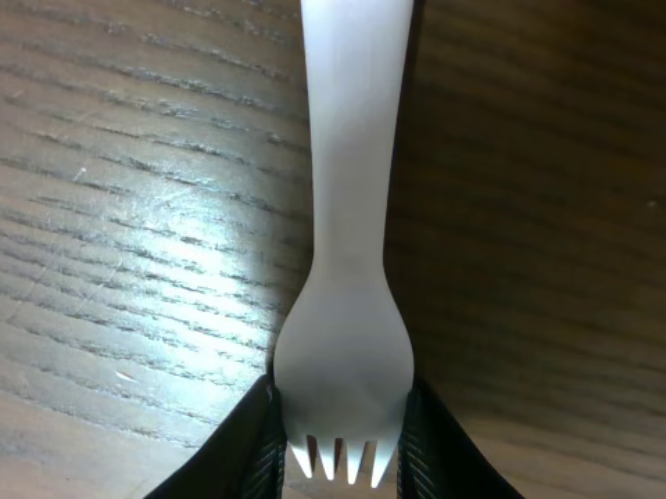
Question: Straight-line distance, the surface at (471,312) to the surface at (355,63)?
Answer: 51 millimetres

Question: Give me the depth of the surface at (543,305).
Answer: 87 millimetres

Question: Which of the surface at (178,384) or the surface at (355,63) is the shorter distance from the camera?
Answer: the surface at (355,63)

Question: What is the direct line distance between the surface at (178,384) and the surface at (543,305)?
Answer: 78 millimetres

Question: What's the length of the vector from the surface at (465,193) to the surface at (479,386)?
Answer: 43 millimetres

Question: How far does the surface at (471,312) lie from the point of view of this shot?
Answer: 88 millimetres

